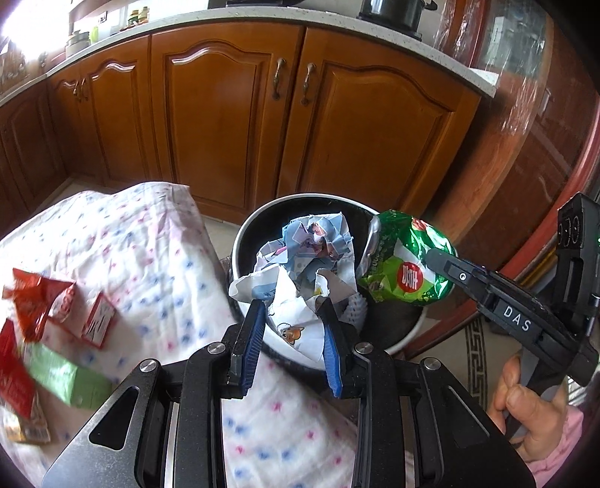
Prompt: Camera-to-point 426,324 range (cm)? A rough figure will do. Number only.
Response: 75

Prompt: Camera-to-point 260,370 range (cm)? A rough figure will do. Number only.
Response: 16

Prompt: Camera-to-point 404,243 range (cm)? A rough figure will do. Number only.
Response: 22

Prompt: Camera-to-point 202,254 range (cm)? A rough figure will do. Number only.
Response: 23

